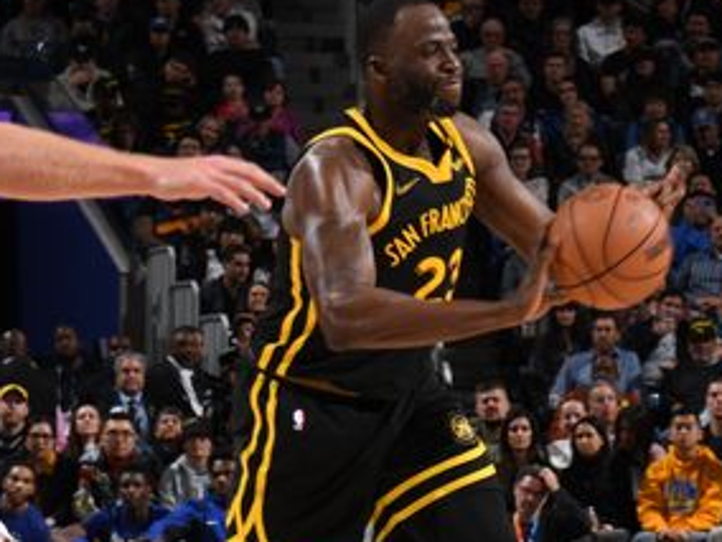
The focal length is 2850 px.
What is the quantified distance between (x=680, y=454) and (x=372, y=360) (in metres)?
10.1

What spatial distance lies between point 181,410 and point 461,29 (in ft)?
15.9

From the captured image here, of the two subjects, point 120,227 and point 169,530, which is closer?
point 169,530

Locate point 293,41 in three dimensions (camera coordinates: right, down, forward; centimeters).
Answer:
(-54, -185, 2308)

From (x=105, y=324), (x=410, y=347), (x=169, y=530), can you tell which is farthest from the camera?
(x=105, y=324)

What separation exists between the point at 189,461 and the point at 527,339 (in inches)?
115

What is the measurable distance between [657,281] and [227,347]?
1246 centimetres

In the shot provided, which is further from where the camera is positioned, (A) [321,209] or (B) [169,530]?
(B) [169,530]

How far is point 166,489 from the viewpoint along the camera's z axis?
17.0m

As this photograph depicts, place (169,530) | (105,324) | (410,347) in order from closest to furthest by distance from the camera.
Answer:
(410,347) < (169,530) < (105,324)

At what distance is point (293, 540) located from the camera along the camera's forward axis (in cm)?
649

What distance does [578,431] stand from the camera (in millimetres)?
16764

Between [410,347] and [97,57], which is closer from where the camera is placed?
[410,347]

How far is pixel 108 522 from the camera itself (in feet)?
55.4

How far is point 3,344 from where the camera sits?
1857 cm

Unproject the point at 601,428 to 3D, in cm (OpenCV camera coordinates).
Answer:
(143, 94, 1692)

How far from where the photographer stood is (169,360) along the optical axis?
18238 mm

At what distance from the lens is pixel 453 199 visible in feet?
21.5

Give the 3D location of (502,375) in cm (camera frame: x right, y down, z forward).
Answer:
(94, 70, 1904)

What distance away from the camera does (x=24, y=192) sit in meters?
4.82

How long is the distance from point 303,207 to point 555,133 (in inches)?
532

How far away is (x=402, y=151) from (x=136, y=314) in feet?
43.3

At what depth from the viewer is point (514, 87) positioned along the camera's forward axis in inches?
779
